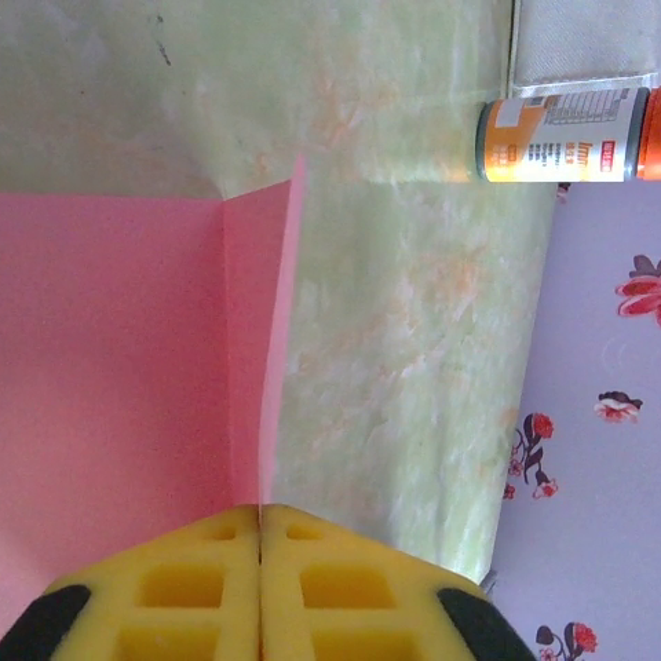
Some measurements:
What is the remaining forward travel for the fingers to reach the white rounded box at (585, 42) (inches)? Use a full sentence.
For the fingertips to be even with the white rounded box at (585, 42), the arm must advance 13.3 inches.
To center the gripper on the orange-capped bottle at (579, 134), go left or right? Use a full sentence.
With the gripper as reference, the orange-capped bottle at (579, 134) sits to the right.
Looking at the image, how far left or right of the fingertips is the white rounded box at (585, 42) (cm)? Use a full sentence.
With respect to the gripper tips, the lateral displacement of the white rounded box at (585, 42) is 21.1 centimeters right.
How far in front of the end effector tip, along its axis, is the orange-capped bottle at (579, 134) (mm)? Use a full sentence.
The remaining forward travel before the fingers are even with the orange-capped bottle at (579, 134) is 268 millimeters.
